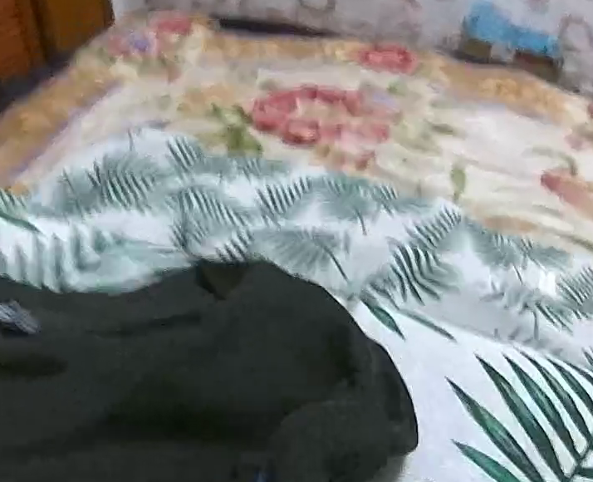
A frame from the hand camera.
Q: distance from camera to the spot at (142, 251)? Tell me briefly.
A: The distance between the lens and the spot at (142, 251) is 20.5 centimeters.
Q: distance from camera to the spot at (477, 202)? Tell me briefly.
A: The distance between the lens and the spot at (477, 202) is 69.7 centimeters.
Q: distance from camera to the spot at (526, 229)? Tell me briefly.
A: The distance between the lens and the spot at (526, 229) is 65.1 centimeters.
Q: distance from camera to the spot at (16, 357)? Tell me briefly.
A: The distance between the lens and the spot at (16, 357) is 14.8 centimeters.
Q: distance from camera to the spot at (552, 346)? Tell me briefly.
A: The distance between the lens and the spot at (552, 346) is 40.3 centimeters.
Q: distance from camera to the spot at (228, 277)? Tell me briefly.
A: The distance between the lens and the spot at (228, 277) is 17.0 centimeters.
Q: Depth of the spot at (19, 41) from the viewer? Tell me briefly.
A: The distance between the lens and the spot at (19, 41) is 106.4 centimeters.
